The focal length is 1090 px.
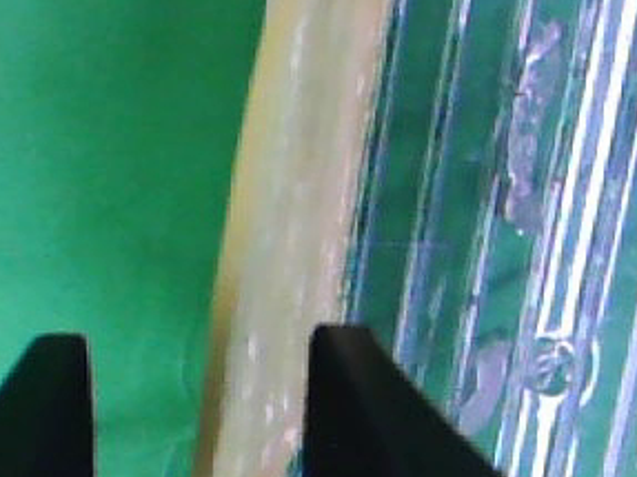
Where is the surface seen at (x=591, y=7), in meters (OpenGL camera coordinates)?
(0.047, 0.040, -0.194)

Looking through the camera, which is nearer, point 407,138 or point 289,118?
point 289,118

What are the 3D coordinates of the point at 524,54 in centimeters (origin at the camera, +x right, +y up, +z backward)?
(3.6, 3.2, -19.5)

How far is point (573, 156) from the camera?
203 millimetres

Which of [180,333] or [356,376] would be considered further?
[180,333]

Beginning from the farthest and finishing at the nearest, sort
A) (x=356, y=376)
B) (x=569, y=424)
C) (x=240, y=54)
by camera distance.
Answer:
(x=569, y=424)
(x=240, y=54)
(x=356, y=376)

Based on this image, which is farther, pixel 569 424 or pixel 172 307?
pixel 569 424

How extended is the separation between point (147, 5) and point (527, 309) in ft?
0.29

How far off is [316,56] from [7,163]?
0.251 feet

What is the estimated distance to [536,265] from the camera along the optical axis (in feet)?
0.69

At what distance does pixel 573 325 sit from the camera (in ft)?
0.70

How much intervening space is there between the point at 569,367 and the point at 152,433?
3.11 inches

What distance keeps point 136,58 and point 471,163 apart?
0.06m

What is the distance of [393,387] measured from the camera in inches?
4.15

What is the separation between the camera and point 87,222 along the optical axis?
192 millimetres

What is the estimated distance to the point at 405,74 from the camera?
0.630 ft

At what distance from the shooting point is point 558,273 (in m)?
0.21

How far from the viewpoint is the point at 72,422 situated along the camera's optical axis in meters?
0.10

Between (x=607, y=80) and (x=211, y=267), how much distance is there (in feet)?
0.25

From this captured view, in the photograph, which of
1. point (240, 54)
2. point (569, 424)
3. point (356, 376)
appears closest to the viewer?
point (356, 376)

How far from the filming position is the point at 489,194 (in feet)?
0.66

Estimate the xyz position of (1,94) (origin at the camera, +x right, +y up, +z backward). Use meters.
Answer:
(-0.054, 0.024, -0.181)

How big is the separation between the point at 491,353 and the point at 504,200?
0.098 feet
